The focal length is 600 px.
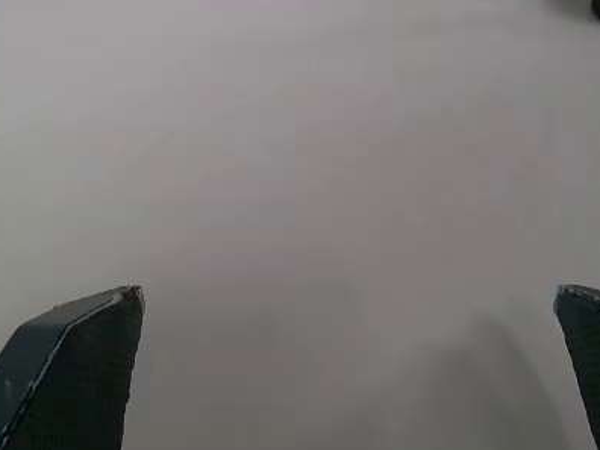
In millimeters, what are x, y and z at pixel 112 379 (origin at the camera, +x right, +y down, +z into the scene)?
(-27, 22, 85)

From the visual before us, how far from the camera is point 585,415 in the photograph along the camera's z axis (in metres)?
0.098

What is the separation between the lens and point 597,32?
172 mm

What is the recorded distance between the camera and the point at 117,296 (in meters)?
0.092

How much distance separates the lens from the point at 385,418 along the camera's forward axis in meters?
0.104

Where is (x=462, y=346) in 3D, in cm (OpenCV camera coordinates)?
(3.1, 2.3, 11.2)

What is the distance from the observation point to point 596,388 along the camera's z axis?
88 mm

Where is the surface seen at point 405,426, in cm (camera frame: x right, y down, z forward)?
(1.8, 3.5, 10.3)

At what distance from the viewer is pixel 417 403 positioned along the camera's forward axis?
105mm

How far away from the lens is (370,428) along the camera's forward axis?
10.3 centimetres

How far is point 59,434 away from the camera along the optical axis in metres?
0.067

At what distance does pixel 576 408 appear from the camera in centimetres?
9.9

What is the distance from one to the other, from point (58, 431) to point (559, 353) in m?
0.084
